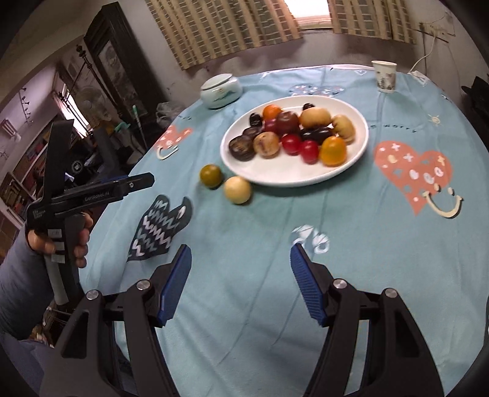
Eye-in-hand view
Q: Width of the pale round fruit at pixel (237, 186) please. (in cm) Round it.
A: 4 cm.
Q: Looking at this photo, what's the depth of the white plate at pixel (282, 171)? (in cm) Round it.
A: 27 cm.
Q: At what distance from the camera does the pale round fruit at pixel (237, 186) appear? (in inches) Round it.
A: 10 in.
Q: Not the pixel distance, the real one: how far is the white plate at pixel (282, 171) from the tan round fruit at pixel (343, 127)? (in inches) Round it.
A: 5 in.
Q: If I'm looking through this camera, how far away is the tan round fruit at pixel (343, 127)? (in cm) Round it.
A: 24 cm.
